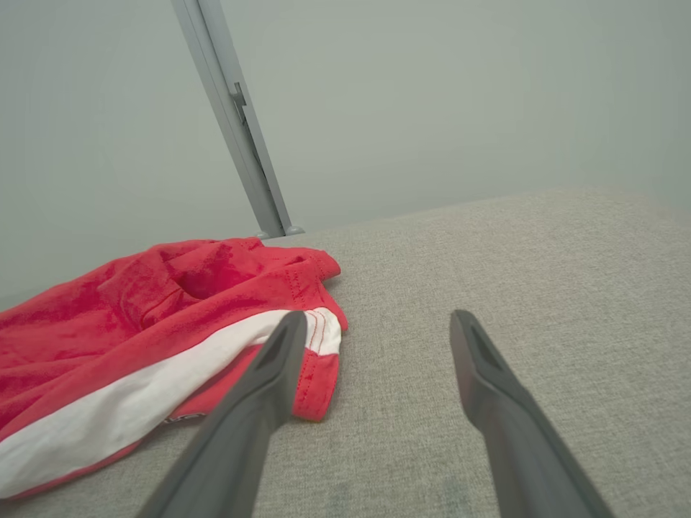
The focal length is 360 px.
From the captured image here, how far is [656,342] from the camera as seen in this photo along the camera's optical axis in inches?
6.59

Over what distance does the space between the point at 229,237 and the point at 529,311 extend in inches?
25.18

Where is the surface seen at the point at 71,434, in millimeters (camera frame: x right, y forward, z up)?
(-124, 159, -79)

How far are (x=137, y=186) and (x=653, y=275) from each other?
76.3 centimetres

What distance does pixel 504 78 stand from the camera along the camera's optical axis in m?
0.581

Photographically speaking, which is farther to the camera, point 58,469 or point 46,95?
point 46,95

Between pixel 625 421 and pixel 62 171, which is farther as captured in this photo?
pixel 62 171

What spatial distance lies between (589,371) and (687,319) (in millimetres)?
74

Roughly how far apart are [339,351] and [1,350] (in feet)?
0.712

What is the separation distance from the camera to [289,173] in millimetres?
674

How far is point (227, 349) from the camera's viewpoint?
0.181 m

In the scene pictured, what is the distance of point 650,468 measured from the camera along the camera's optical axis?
0.117m

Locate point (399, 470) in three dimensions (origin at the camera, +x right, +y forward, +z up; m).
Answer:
(0.022, 0.137, -0.087)

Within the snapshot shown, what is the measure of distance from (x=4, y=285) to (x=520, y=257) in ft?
3.356

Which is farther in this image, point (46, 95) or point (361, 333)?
point (46, 95)

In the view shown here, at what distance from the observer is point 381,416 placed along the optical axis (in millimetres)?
160

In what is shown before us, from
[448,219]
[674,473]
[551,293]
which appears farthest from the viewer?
[448,219]

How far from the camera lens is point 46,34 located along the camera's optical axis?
568 millimetres

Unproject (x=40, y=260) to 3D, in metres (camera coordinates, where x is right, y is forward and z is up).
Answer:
(-0.630, 0.763, -0.003)

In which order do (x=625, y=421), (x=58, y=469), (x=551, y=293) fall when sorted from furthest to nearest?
(x=551, y=293)
(x=58, y=469)
(x=625, y=421)

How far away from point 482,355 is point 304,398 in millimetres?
104

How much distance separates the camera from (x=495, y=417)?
0.070m

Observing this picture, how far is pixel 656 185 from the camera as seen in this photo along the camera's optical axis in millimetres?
654
